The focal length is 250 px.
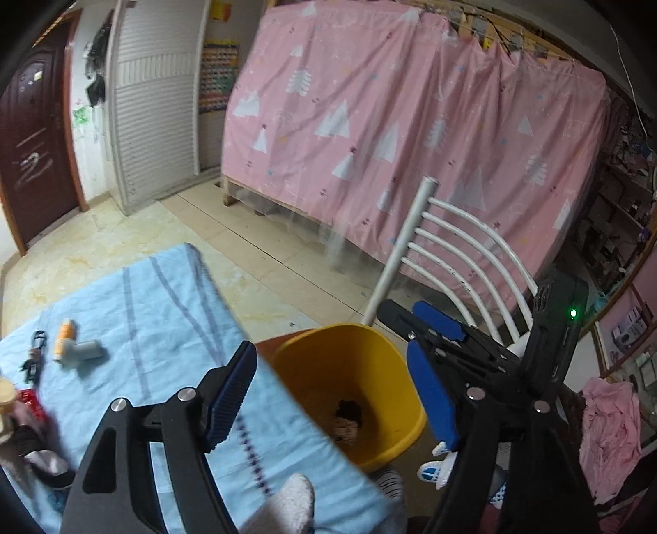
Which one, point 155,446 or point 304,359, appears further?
point 304,359

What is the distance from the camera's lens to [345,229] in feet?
4.138

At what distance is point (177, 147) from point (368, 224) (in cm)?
168.6

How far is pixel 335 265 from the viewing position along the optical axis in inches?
56.11

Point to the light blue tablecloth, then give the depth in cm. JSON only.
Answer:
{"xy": [164, 312], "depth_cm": 23.1}

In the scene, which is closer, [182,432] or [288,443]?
[182,432]

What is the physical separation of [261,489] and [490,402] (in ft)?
0.583

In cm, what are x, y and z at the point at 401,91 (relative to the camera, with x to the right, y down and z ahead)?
(32.7, -86.5, 88.5)

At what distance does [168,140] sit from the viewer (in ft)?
4.797

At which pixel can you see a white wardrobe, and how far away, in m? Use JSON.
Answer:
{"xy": [157, 102], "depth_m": 1.159}

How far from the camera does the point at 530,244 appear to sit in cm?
88.3

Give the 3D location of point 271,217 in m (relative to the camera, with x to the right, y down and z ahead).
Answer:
(-0.404, -0.430, 1.667)

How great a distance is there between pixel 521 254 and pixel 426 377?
3.935 ft

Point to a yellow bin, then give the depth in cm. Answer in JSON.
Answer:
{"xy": [350, 394], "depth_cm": 50.6}

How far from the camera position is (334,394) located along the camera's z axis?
50.4 cm

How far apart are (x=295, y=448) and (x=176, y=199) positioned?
7.034 feet

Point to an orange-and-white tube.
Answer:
[65, 336]

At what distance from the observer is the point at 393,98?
36.01 inches

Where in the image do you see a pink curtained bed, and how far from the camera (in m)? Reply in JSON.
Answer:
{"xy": [410, 123], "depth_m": 0.911}

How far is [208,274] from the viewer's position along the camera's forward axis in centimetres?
29.2

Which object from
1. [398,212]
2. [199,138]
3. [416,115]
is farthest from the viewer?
[199,138]

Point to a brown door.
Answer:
[32,135]

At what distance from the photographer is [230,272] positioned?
4.273ft
